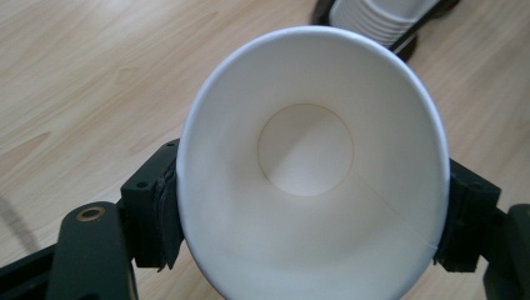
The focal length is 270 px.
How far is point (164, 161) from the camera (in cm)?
7.6
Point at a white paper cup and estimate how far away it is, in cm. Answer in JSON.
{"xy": [314, 159], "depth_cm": 12.8}
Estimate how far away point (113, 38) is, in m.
0.238
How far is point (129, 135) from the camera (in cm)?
21.6
